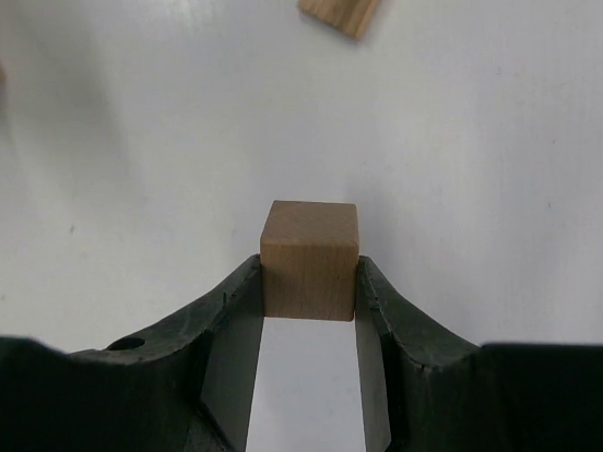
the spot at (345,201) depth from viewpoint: 223 mm
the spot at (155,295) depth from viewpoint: 255 mm
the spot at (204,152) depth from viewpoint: 219 mm
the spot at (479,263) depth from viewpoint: 231 mm
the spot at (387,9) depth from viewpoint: 185 mm
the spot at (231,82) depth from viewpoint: 204 mm
